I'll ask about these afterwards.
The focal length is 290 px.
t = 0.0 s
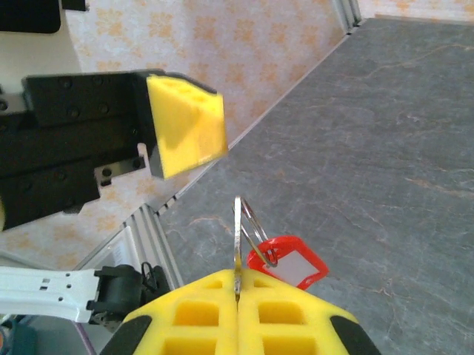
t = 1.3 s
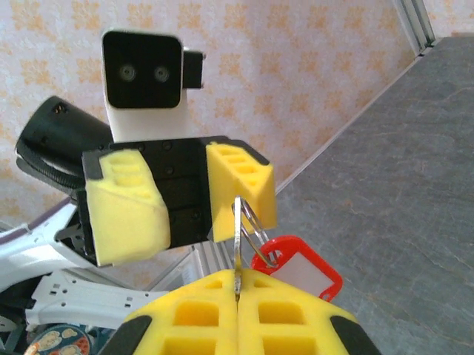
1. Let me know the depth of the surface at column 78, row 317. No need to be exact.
I'd say 41 cm.
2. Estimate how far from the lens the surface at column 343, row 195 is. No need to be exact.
Roughly 57 cm from the viewpoint.
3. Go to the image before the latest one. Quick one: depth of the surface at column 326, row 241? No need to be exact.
It's roughly 44 cm from the lens.
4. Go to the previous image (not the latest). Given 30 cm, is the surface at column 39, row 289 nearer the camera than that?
No.
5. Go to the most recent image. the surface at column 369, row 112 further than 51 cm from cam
Yes.
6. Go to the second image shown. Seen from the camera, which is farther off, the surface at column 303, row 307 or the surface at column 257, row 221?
The surface at column 257, row 221 is further.
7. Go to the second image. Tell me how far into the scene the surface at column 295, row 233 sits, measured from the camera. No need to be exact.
Approximately 59 cm.
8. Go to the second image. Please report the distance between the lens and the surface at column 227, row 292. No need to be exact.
The depth is 7 cm.
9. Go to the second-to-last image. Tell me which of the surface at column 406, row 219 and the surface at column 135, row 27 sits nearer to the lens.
The surface at column 406, row 219, by the look of it.
